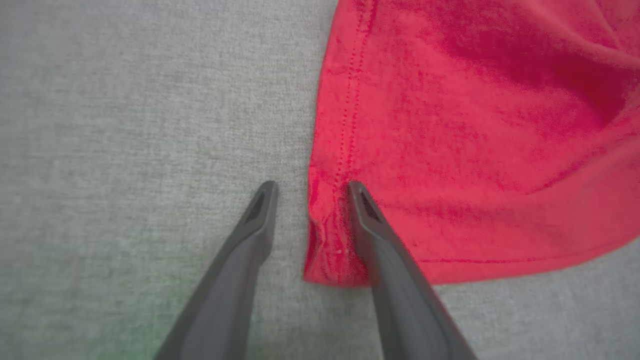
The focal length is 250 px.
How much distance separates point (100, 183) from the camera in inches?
3.38

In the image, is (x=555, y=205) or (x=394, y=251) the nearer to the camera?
(x=394, y=251)

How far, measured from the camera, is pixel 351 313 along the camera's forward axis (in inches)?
3.47

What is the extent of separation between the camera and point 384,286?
68 mm

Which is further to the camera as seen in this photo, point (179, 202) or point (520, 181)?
point (520, 181)

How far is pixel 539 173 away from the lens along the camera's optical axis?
0.397 feet

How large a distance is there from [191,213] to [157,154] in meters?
0.027

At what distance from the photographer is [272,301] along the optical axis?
85 mm

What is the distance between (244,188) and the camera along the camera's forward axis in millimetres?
94

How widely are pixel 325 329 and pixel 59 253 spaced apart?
0.304 ft

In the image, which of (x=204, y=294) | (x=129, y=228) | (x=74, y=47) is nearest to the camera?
(x=204, y=294)

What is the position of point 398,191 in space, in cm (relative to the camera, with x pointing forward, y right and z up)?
(10.4, 3.4, -0.8)

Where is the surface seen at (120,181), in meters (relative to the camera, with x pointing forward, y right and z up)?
(0.087, -0.072, -0.003)

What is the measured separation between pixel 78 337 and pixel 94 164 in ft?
0.187

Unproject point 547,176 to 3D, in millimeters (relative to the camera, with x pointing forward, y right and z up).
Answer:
(121, 116, -1)

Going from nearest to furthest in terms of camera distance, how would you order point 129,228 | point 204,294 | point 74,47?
point 204,294 < point 129,228 < point 74,47

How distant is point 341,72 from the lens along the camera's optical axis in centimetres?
12.0

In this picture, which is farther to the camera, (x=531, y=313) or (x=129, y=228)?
(x=531, y=313)

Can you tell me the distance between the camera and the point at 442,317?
58mm

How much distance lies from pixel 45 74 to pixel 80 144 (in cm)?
4.1

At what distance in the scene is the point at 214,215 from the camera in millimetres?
89

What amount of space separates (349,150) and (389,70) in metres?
0.052

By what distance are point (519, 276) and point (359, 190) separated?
0.082 metres
